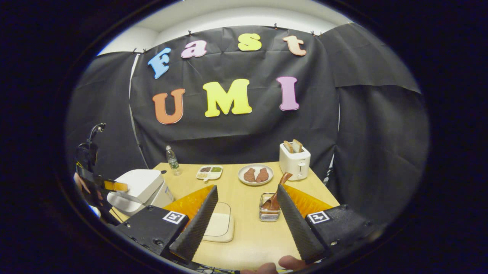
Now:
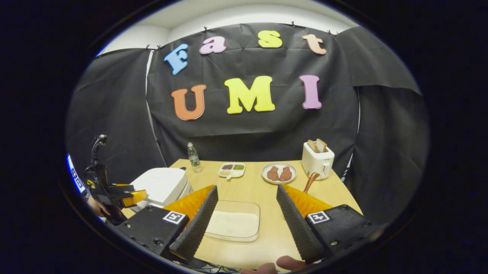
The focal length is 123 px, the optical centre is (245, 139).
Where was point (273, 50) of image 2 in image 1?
[252, 53]
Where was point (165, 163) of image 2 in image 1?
[147, 167]
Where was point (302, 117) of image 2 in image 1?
[280, 119]
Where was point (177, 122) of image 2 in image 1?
[157, 126]
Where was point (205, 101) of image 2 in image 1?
[184, 105]
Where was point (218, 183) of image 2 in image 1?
[196, 185]
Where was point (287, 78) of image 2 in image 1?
[265, 81]
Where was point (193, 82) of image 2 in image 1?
[173, 86]
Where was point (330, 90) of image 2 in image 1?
[308, 91]
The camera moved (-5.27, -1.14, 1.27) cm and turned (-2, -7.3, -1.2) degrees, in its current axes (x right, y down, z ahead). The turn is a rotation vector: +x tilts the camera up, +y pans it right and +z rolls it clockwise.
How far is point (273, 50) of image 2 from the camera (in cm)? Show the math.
Same point in image 1: (252, 53)
Lens distortion: too large to triangulate
Depth by eye ≈ 68.5 cm
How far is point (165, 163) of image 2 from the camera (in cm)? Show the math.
Same point in image 1: (147, 167)
Lens distortion: too large to triangulate
Depth by eye ≈ 100.9 cm
